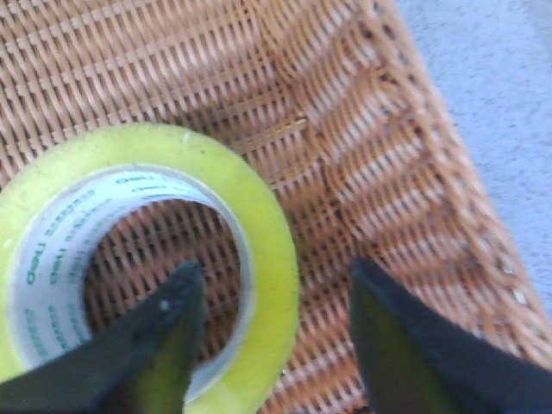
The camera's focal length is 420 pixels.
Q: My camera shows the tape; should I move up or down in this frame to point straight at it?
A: up
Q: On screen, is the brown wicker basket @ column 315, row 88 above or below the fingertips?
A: above
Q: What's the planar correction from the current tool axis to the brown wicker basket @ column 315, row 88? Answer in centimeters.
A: right: 2.0, up: 4.6
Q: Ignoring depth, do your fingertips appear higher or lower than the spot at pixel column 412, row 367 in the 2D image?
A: higher
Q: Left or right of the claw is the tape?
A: left
